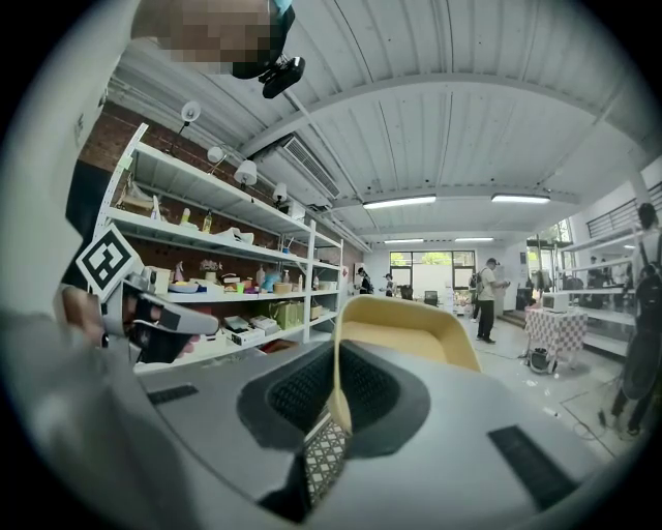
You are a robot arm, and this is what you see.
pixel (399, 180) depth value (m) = 2.38
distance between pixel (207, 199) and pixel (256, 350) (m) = 1.50
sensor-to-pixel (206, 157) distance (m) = 1.29
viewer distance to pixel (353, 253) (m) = 5.55
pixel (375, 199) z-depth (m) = 2.83
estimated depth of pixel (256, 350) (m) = 1.27
